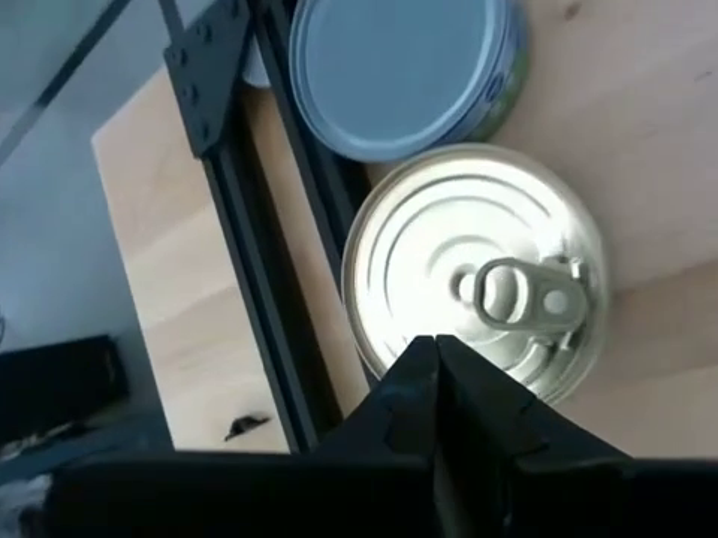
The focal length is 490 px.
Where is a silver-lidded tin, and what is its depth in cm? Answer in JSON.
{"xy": [416, 254], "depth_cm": 15.9}
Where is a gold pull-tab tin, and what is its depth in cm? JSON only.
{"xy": [482, 292], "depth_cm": 14.8}
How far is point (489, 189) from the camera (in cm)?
14.5
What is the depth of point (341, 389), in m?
0.23
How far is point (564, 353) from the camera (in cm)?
14.0
